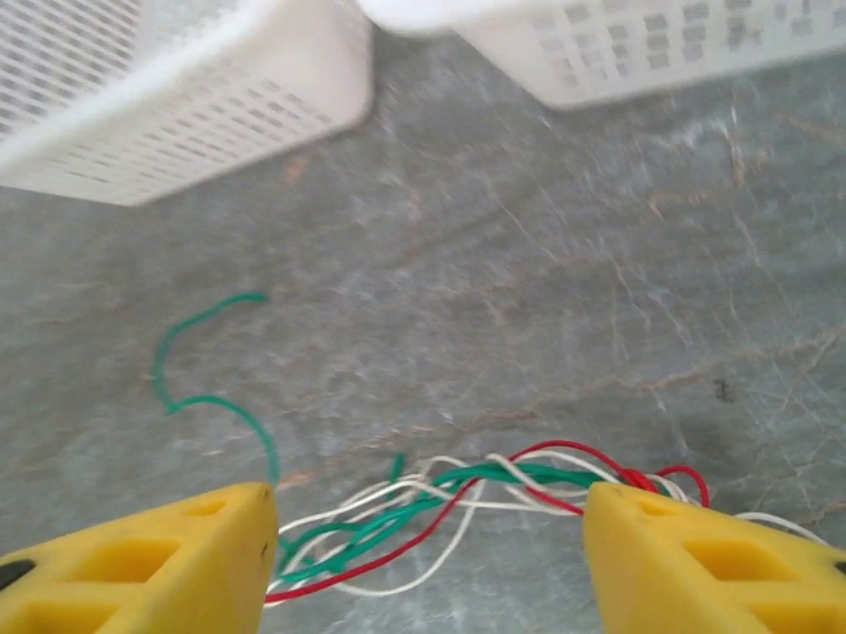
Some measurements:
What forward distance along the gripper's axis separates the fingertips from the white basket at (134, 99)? 139 mm.
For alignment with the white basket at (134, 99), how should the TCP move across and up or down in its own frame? Left by 111 mm and up by 60 mm.
